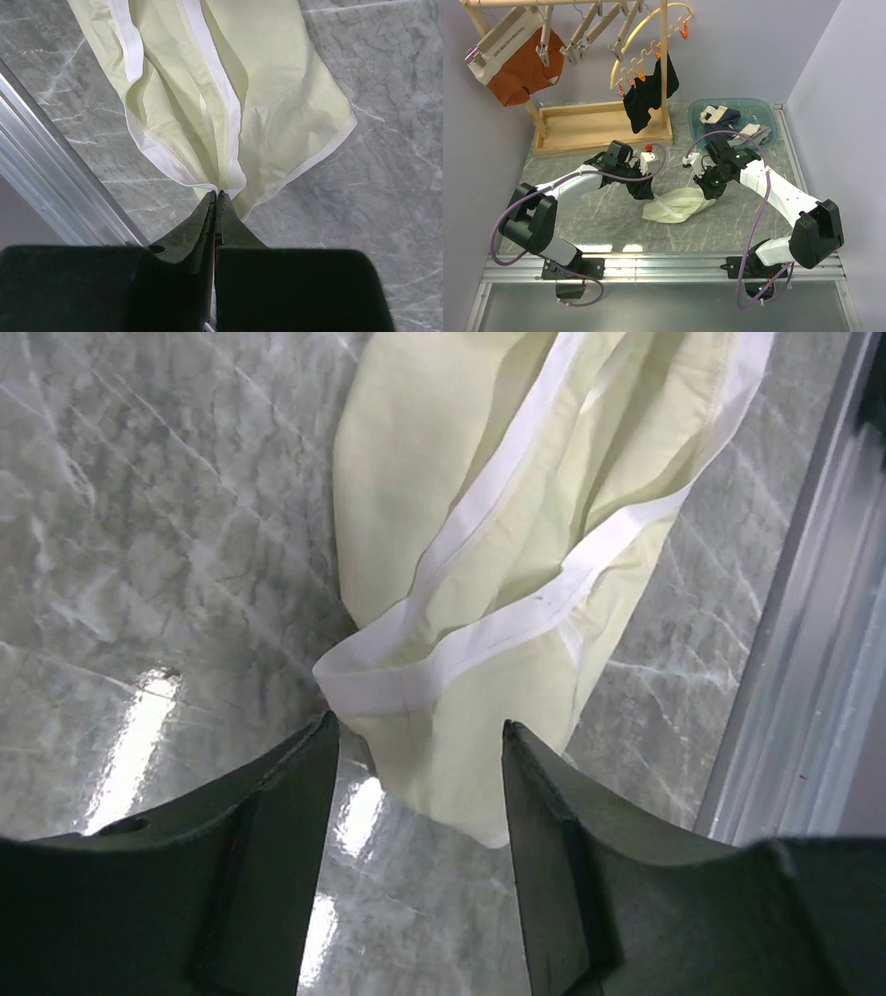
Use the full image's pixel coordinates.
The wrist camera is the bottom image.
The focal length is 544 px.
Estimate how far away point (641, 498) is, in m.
0.220
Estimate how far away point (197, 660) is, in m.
0.200
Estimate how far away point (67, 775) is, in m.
0.187
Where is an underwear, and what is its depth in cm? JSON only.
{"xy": [473, 538], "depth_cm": 20.9}
